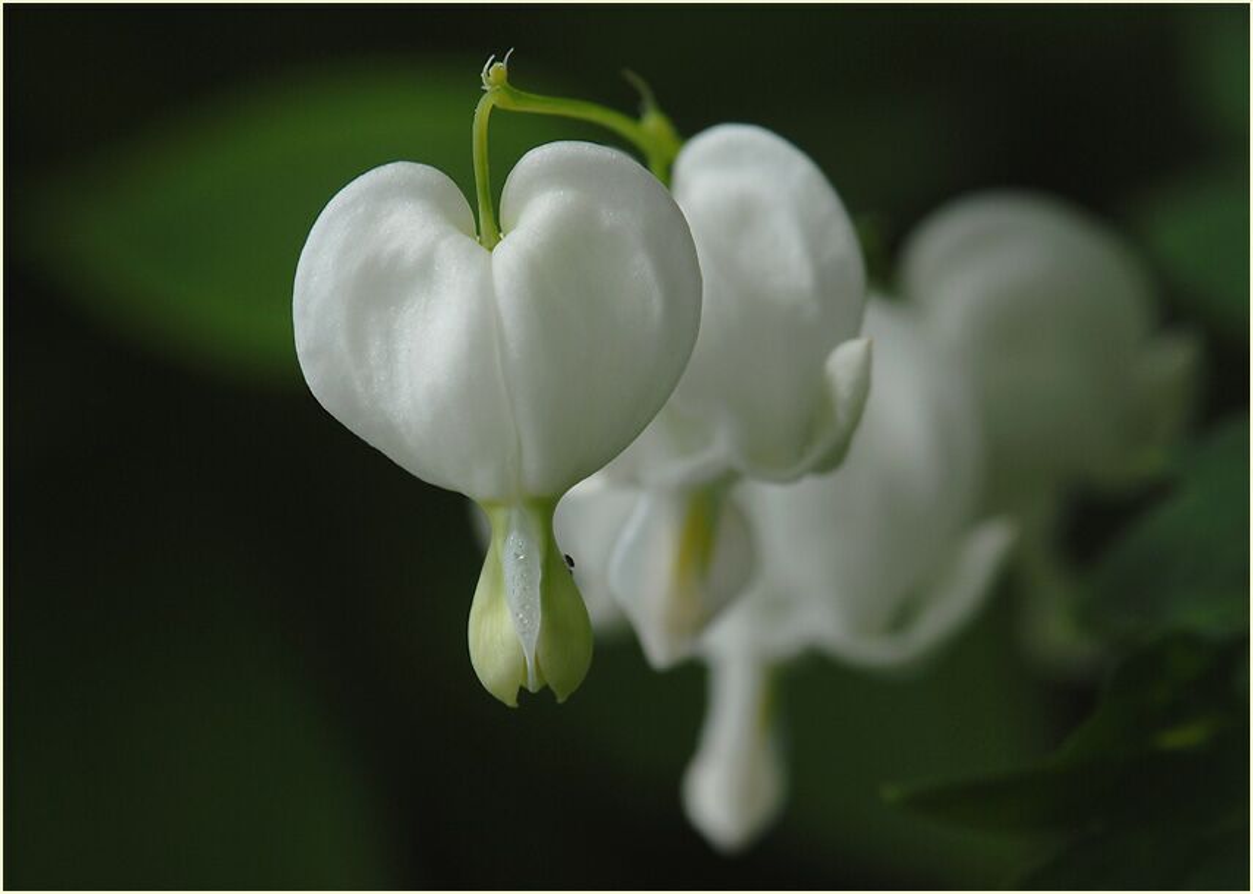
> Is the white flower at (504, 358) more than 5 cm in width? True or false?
False.
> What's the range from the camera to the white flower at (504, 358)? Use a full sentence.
The camera sees the white flower at (504, 358) at a depth of 13.1 cm.
